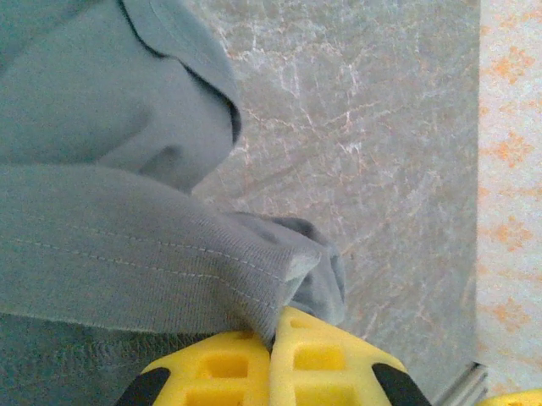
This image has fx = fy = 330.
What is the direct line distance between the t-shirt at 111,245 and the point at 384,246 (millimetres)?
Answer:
320 mm
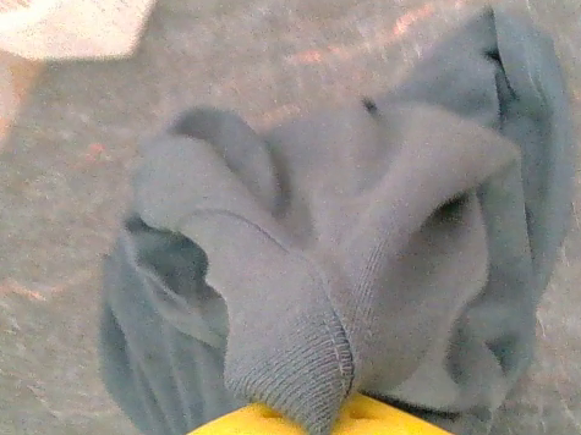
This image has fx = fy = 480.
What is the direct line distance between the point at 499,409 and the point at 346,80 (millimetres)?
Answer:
251 mm
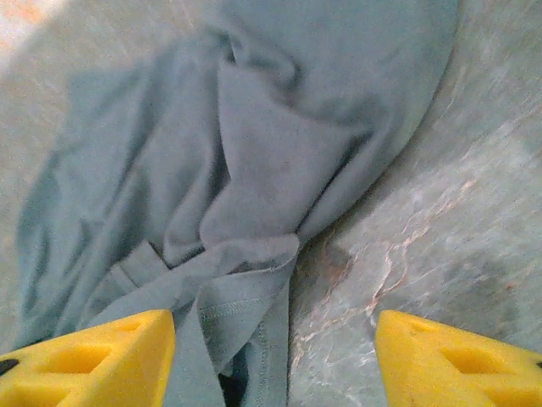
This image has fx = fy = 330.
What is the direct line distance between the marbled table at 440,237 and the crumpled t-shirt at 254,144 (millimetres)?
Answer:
110 mm
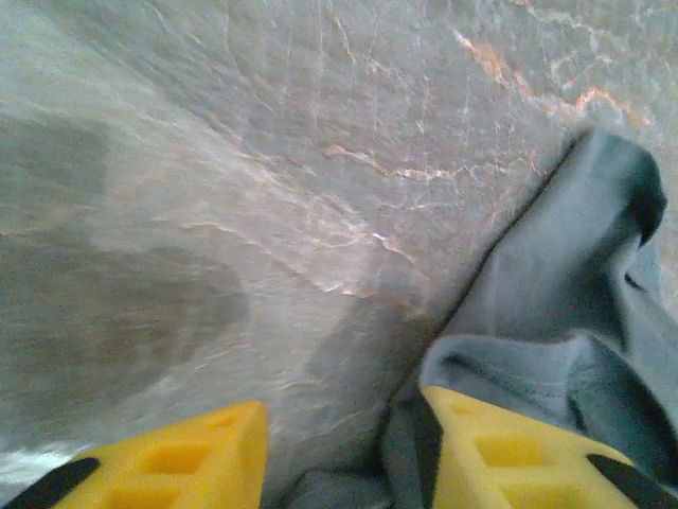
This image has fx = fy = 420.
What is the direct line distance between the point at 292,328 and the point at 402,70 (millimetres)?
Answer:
91 mm
